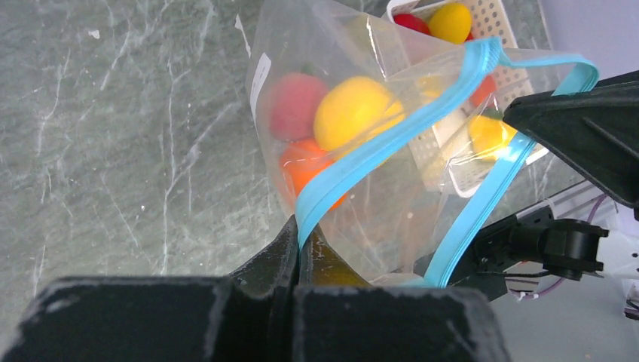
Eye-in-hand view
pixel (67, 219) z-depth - 379 mm.
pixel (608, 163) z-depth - 175 mm.
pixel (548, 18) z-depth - 665 mm.
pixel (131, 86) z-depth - 406 mm.
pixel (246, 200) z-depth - 446 mm.
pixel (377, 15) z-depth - 525 mm.
